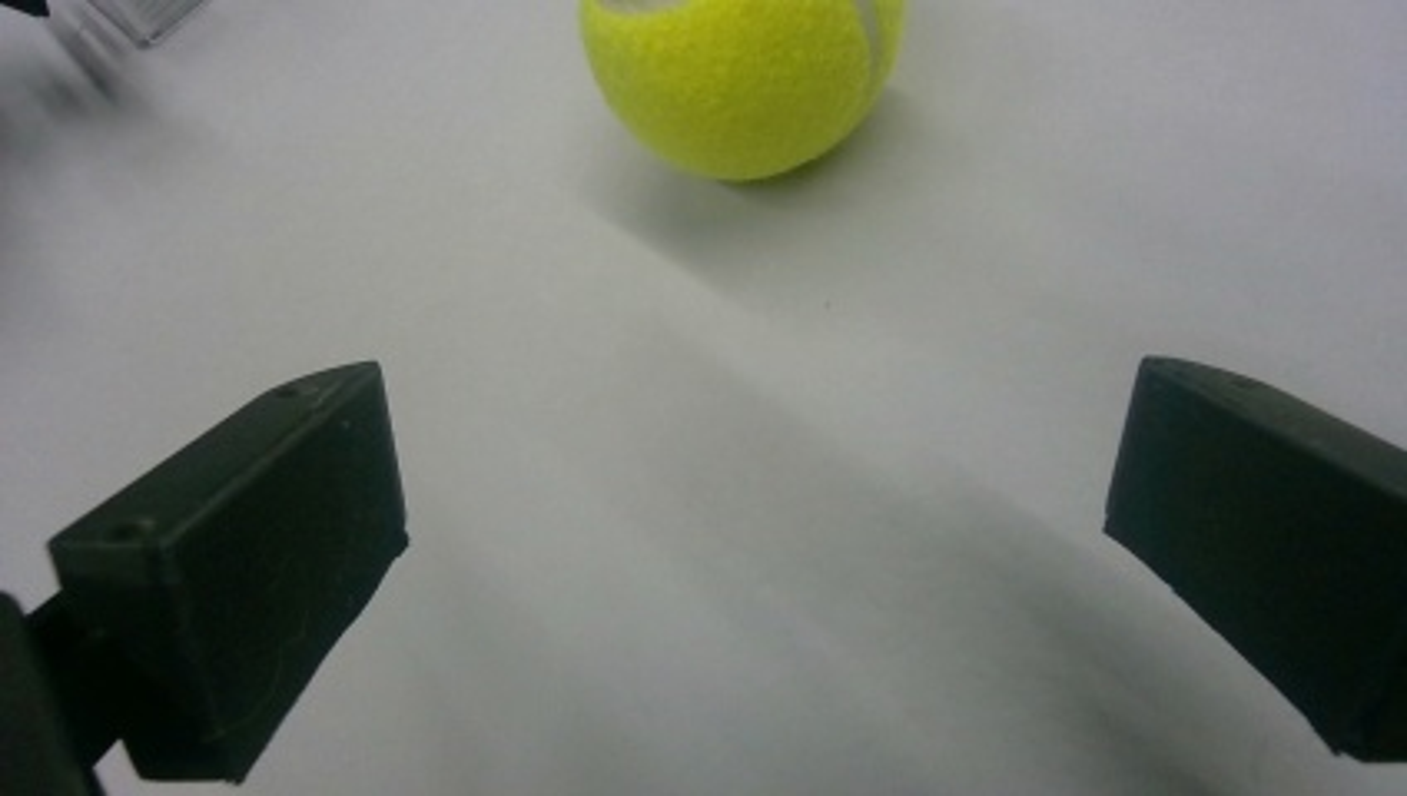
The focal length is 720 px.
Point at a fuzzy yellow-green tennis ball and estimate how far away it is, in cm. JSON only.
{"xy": [741, 77], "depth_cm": 12.9}
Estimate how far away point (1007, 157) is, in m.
0.157
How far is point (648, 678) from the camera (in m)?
0.127
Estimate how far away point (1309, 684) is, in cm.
6.5
